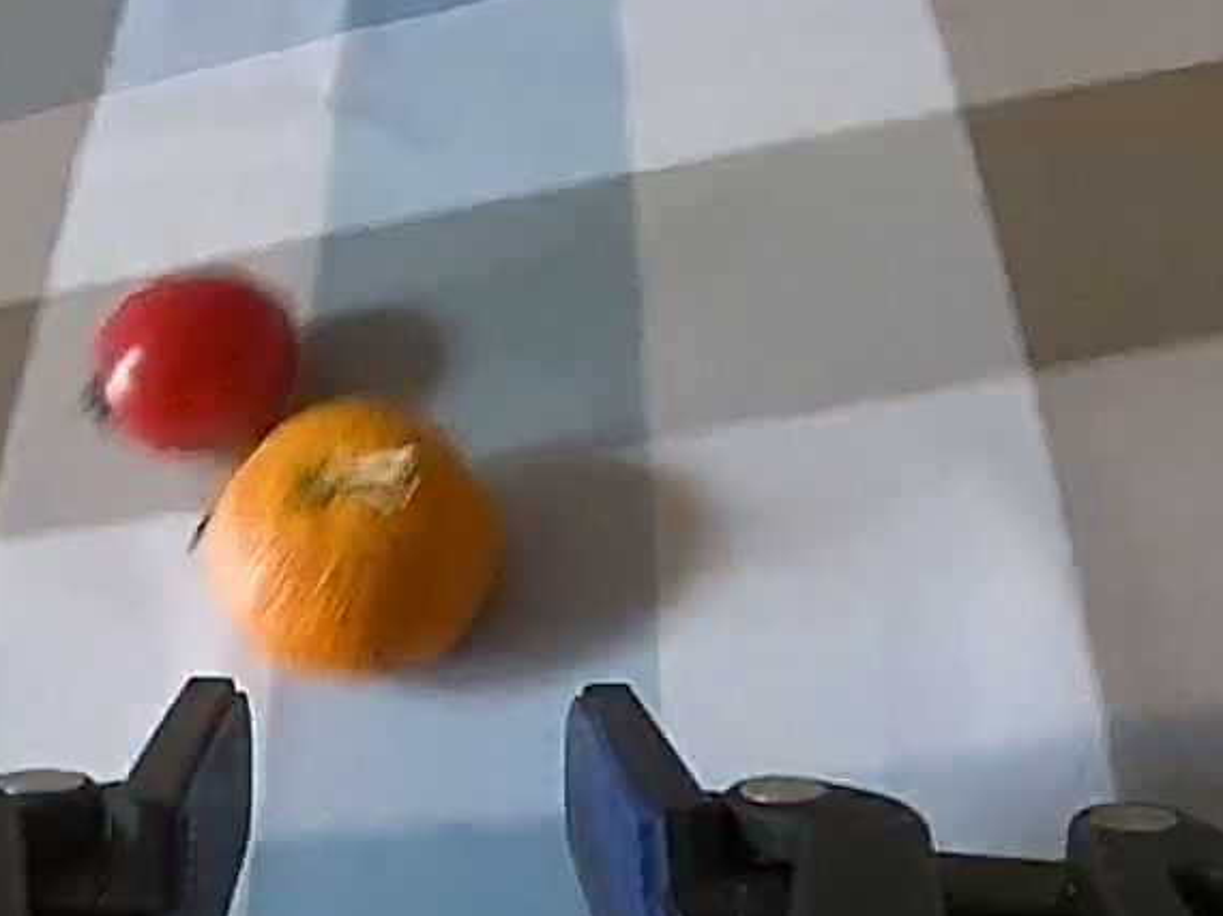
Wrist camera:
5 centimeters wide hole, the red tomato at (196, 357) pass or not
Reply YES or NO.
YES.
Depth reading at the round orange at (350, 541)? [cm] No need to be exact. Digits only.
23
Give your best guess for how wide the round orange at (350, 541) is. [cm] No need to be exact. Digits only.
4
